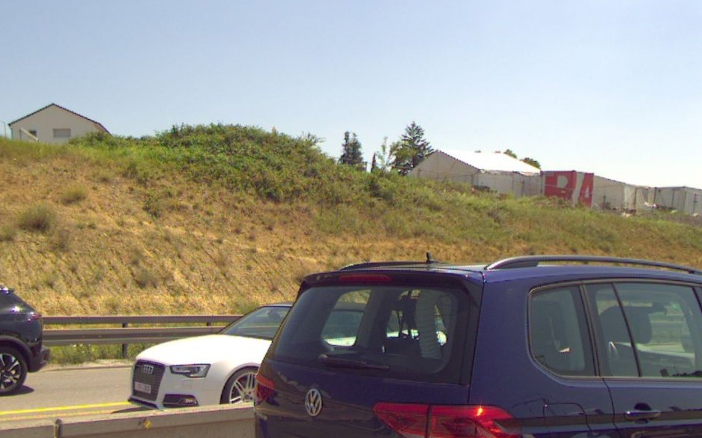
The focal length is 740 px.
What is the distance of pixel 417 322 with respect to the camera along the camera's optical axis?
306cm

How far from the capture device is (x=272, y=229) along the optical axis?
26400 millimetres

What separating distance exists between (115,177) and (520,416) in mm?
23886

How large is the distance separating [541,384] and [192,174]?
83.1 feet

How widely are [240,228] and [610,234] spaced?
72.0 feet

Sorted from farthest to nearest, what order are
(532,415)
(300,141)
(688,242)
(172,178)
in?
(688,242)
(300,141)
(172,178)
(532,415)

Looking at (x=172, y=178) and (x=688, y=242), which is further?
(x=688, y=242)

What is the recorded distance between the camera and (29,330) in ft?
32.4

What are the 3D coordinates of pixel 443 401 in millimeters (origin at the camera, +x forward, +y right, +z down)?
(2615, 321, 616)

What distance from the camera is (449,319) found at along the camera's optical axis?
281cm

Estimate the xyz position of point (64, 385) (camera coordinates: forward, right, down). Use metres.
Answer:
(10.10, -4.15, 2.31)

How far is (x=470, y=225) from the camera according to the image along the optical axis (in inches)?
1338

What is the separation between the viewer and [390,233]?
30.2 meters

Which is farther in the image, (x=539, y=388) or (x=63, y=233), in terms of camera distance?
(x=63, y=233)

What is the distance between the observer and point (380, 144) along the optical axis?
1313 inches

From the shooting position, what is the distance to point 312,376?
242 cm

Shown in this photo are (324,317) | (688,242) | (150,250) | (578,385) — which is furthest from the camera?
(688,242)

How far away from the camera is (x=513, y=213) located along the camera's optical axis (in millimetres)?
37465

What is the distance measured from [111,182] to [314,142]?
11.4 meters

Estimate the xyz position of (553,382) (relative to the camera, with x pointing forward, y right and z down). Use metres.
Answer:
(3.15, 0.82, 0.65)

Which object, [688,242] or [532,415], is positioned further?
[688,242]

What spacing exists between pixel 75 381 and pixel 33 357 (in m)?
1.01

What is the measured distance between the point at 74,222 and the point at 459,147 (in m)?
42.2
